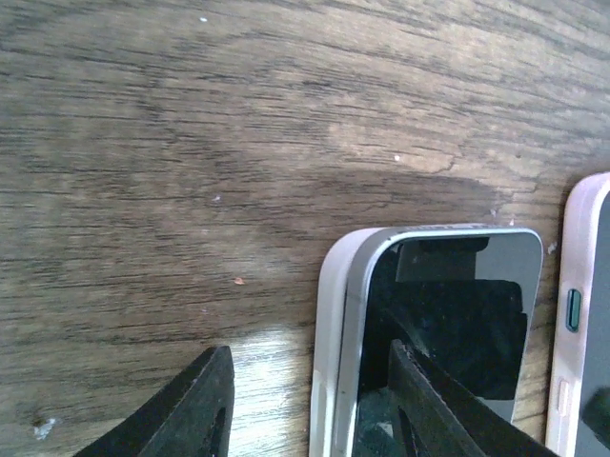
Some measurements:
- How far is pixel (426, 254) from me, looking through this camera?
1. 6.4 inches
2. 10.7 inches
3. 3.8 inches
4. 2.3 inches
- 3
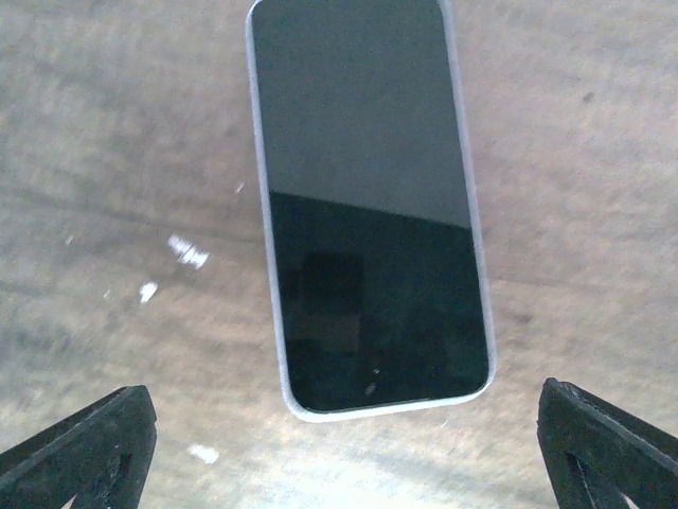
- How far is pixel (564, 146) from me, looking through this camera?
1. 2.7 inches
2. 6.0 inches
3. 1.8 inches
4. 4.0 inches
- 2
